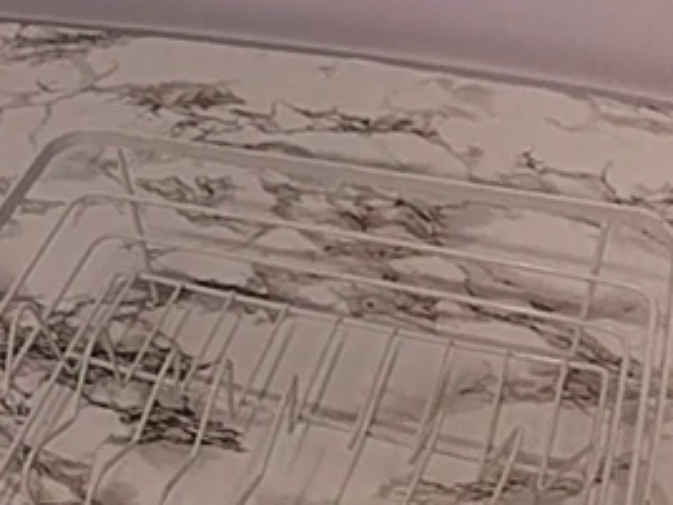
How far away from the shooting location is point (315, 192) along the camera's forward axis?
545mm

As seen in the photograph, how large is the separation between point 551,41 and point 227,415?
350 mm

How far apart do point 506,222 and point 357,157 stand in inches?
4.36

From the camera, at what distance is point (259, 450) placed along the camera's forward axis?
0.426m

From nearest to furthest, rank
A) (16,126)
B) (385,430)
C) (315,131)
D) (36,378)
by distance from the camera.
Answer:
1. (385,430)
2. (36,378)
3. (315,131)
4. (16,126)

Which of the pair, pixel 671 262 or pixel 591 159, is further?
pixel 591 159

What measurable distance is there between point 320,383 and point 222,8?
354 millimetres

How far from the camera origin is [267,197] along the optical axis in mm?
547

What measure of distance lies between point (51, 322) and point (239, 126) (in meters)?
0.194

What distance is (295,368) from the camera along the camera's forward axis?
1.503 feet

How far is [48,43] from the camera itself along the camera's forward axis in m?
0.699

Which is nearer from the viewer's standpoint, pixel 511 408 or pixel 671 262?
pixel 511 408

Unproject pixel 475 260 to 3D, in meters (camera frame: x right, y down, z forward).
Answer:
(0.081, 0.005, 0.497)

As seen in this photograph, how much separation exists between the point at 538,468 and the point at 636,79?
31.5cm

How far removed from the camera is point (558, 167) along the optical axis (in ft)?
1.771

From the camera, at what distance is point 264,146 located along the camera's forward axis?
0.580 m

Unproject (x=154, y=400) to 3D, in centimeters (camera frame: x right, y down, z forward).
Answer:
(-9.6, 8.0, 45.1)

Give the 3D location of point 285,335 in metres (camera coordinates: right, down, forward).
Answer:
(-0.028, 0.045, 0.473)

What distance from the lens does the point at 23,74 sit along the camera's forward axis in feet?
2.198

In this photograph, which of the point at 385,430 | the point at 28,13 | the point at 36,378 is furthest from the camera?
the point at 28,13

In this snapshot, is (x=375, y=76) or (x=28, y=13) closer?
(x=375, y=76)

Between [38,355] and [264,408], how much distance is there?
0.140m

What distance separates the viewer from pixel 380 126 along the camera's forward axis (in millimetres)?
582
